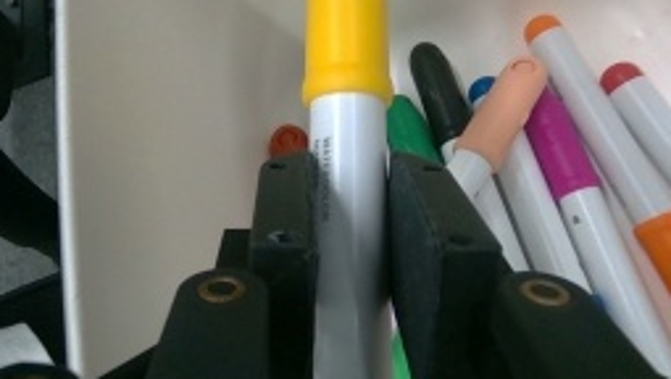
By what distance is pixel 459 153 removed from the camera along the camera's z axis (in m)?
0.211

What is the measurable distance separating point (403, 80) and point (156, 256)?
0.495 feet

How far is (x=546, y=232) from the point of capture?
20.4cm

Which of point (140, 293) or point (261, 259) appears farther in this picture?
point (140, 293)

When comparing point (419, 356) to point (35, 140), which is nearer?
point (419, 356)

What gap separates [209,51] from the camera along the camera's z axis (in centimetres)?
17.5

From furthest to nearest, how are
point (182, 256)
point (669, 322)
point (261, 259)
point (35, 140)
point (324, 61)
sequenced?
point (35, 140) > point (669, 322) > point (182, 256) > point (324, 61) > point (261, 259)

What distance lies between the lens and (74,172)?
102 mm

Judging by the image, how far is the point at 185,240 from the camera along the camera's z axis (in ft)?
0.439

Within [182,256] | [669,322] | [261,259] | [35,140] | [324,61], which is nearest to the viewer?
[261,259]

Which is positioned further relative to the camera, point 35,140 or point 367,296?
point 35,140

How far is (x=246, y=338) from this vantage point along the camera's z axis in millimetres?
61

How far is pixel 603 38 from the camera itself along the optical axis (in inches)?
9.03

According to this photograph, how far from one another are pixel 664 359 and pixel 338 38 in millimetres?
156

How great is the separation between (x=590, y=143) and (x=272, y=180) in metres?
0.158

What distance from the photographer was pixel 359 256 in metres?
0.092

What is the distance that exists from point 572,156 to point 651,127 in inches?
1.12

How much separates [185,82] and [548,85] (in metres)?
0.138

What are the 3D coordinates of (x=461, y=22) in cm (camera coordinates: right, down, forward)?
(5.1, -6.8, 23.3)

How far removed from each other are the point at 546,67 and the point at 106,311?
186mm

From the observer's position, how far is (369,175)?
96 mm

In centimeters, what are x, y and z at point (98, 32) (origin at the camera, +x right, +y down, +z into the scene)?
(-5.3, -3.5, 12.2)

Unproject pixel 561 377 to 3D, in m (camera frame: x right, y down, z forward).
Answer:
(0.022, 0.018, 0.058)
